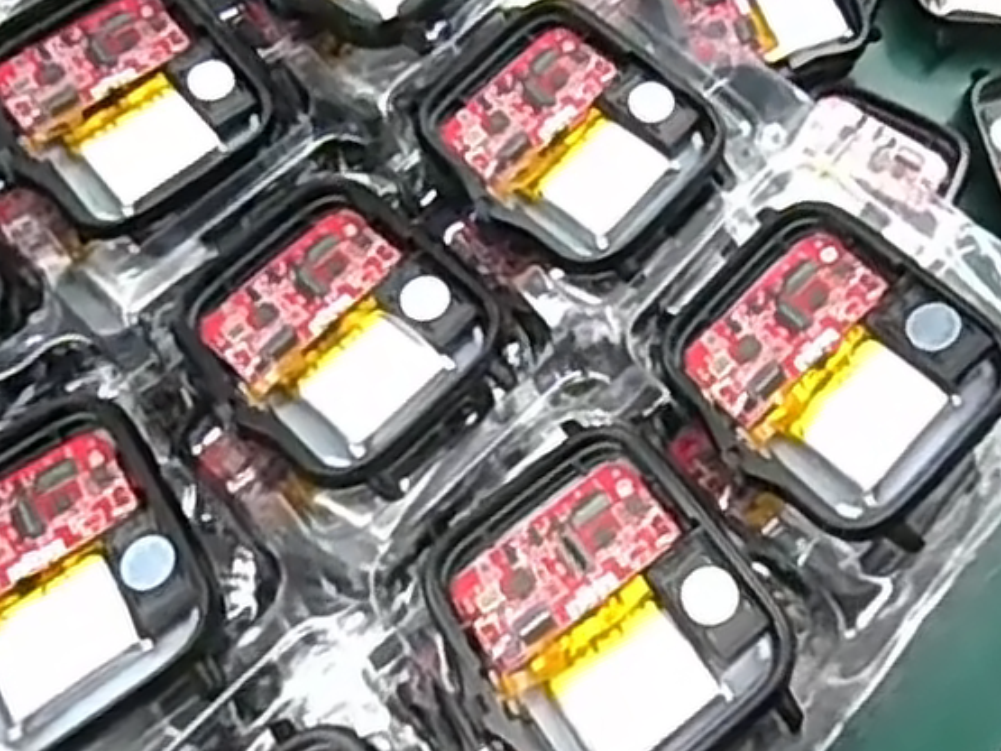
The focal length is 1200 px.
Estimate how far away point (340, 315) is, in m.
0.175
